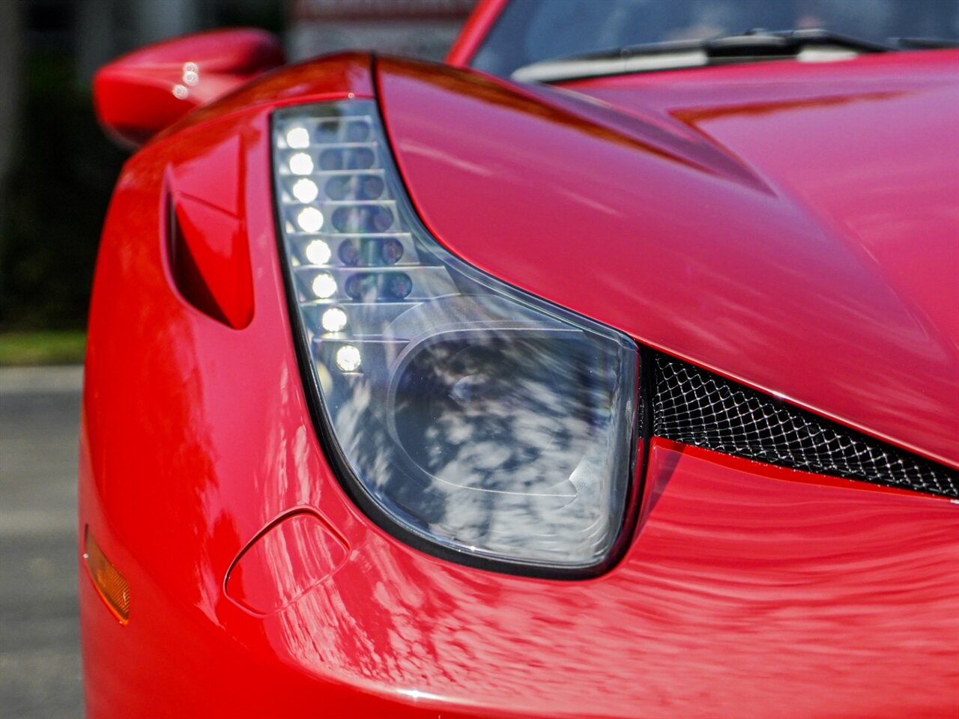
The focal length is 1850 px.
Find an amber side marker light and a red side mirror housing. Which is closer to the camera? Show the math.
Amber side marker light: pixel (106, 579), depth: about 157.9 cm
Red side mirror housing: pixel (177, 79), depth: about 251.1 cm
Compare the depths: 157.9 < 251.1
Answer: amber side marker light
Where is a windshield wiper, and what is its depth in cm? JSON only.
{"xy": [701, 55], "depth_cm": 237.6}
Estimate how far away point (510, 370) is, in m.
1.528
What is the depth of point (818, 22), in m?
2.424
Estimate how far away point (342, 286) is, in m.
1.596
